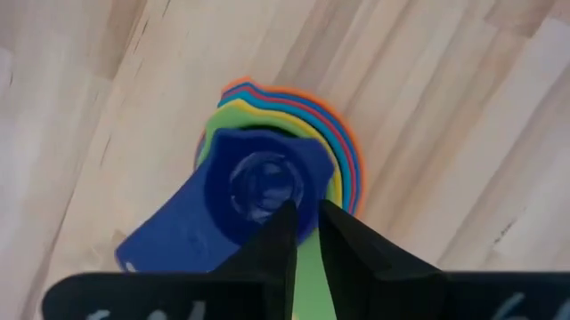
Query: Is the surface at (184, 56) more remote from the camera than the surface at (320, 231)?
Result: yes
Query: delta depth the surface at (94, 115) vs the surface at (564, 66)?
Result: ~63 mm
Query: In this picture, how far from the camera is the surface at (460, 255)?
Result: ~177 mm
